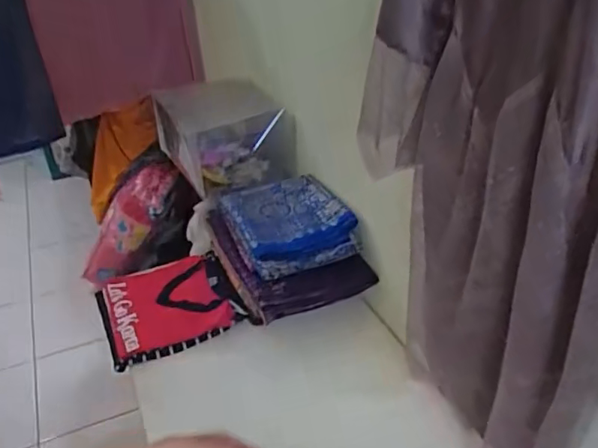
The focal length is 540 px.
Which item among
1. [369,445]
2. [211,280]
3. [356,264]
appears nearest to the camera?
[369,445]

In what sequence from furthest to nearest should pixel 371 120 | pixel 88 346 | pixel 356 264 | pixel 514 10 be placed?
pixel 88 346
pixel 356 264
pixel 371 120
pixel 514 10

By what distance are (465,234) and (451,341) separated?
0.170m

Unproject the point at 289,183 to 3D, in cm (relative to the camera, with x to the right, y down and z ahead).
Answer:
(-2.1, -9.5, 125.4)

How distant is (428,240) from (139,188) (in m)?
1.763

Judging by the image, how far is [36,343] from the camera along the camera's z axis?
7.682ft

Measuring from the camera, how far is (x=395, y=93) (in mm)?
712

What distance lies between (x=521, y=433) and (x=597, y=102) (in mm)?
413

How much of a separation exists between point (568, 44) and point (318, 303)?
708mm

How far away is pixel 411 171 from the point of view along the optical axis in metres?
0.802

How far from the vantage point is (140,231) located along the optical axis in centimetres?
233.7

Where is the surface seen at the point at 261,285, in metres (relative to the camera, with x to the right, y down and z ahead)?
(-0.074, 0.120, 1.061)

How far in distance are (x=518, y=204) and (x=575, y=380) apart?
0.647ft

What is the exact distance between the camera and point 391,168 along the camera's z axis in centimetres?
81.4

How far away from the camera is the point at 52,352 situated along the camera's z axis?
229.9 cm

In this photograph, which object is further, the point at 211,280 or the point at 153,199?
the point at 153,199

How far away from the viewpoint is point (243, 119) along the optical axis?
1.288m

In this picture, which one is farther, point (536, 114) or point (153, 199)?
point (153, 199)

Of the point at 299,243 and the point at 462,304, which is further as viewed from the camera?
the point at 299,243

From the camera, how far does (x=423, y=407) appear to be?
90.0 centimetres

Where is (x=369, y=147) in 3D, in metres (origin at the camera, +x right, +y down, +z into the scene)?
(0.104, -0.113, 0.798)

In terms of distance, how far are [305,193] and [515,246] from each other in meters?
0.629

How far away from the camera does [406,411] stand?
0.910 m
